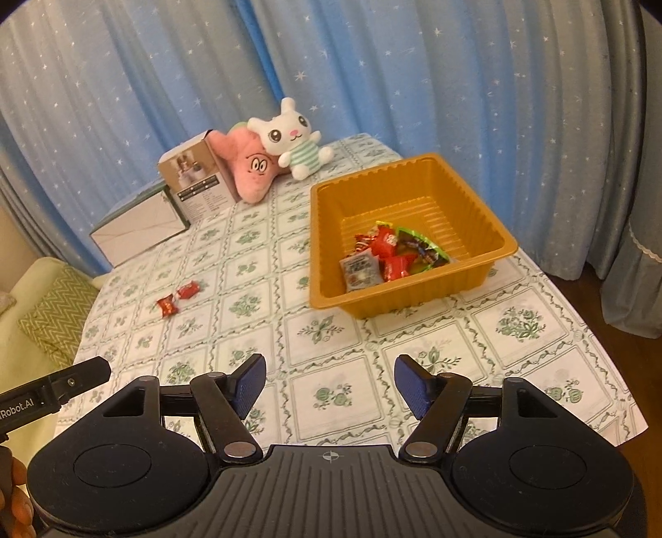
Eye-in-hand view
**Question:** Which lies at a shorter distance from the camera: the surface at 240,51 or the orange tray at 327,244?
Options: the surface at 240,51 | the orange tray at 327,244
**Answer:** the orange tray at 327,244

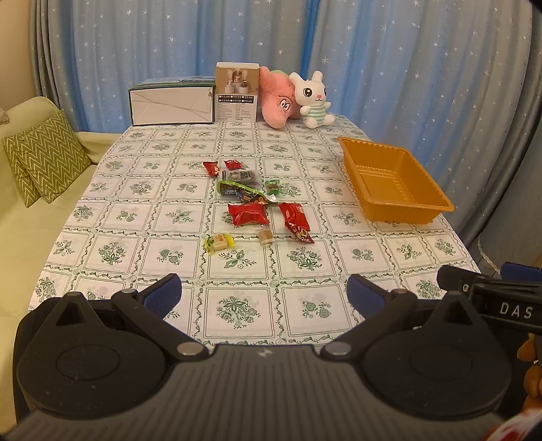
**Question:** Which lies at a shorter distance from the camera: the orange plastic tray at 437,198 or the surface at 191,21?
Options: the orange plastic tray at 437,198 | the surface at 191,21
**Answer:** the orange plastic tray at 437,198

